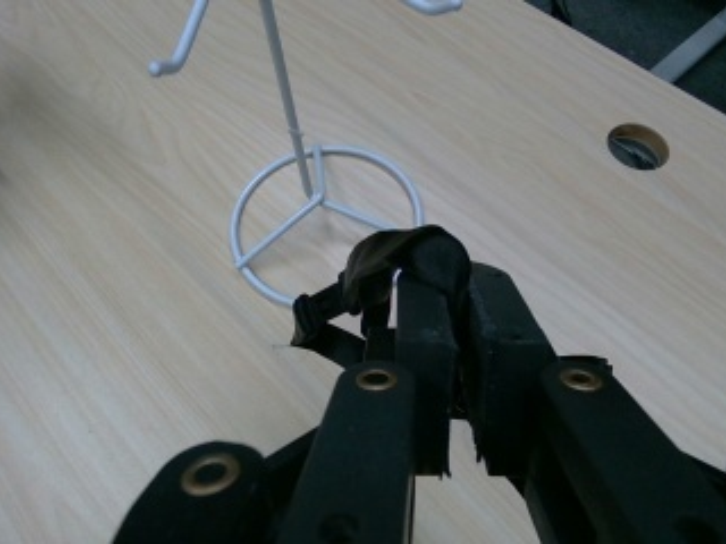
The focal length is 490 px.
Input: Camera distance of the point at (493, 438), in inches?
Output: 3.1 in
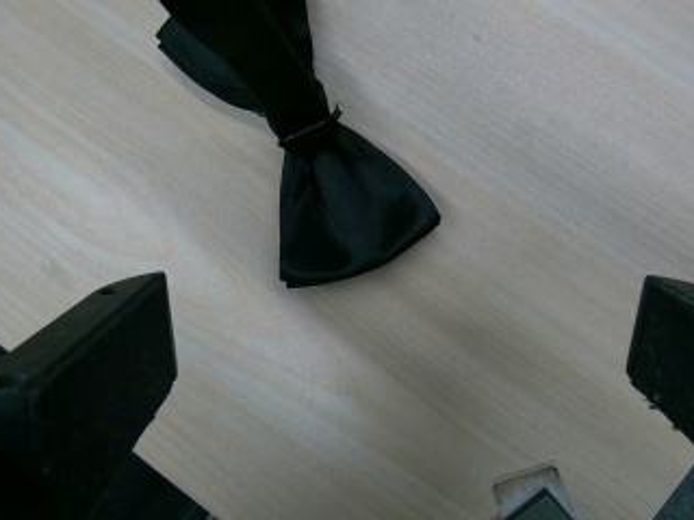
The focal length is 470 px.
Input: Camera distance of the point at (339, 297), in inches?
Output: 5.8 in
